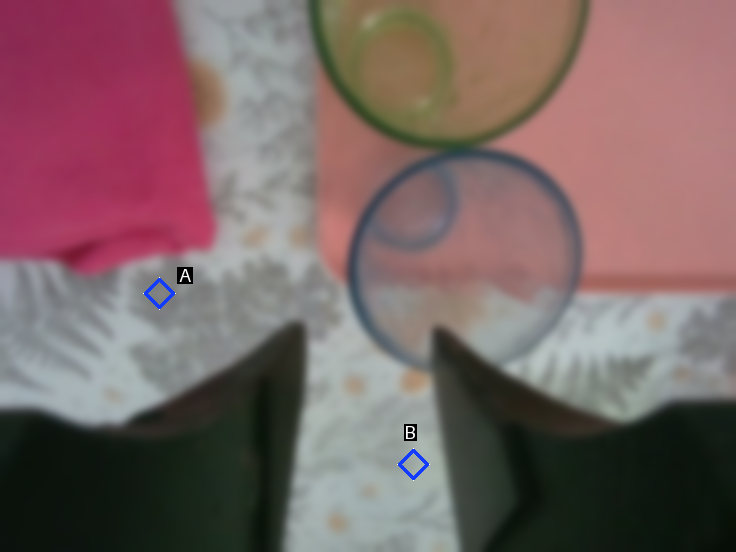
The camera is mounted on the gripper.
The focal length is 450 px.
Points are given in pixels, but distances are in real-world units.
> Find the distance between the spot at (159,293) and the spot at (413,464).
Roughly 23.2 cm
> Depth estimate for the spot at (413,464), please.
Roughly 35.8 cm
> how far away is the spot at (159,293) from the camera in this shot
Roughly 30.2 cm
